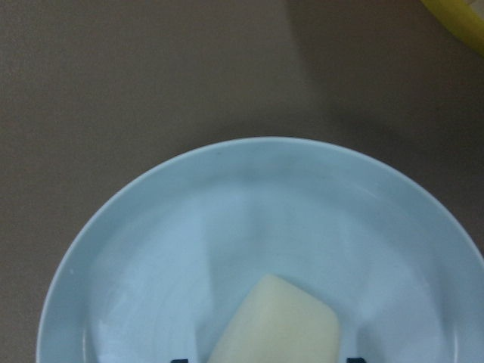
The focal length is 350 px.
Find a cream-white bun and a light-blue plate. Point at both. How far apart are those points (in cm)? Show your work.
Cream-white bun: at (276, 321), depth ~ 13.4 cm
Light-blue plate: at (265, 205), depth ~ 14.8 cm
Offset in the image plane ~ 4.4 cm
Depth offset = 14.8 - 13.4 = 1.4 cm
Total distance = sqrt(offset in the image plane**2 + depth offset**2) = sqrt(4.4**2 + 1.4**2) = 4.6 cm
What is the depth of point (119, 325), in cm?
15.1
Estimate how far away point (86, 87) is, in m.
0.15
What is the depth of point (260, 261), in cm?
14.9
